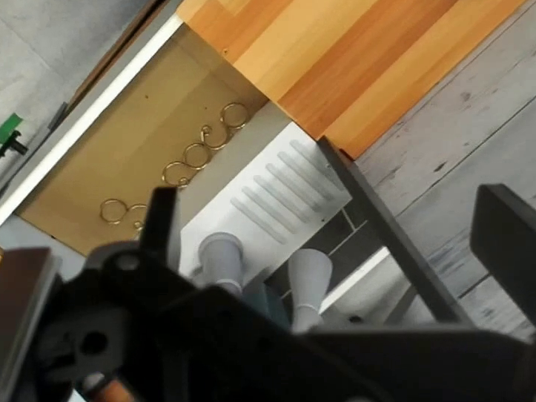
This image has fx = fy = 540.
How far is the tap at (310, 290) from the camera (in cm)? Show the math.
Actual size ≈ 3.7 cm
Edge pixels: (290, 290), (327, 290)
Size in pixels = 327 - 290 = 37 px
Depth = focal length × actual size / size in pixels = 540 × 3.7 / 37 = 54.0 cm
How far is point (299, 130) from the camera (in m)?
0.579
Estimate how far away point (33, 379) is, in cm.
8.7
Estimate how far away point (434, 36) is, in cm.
51.3
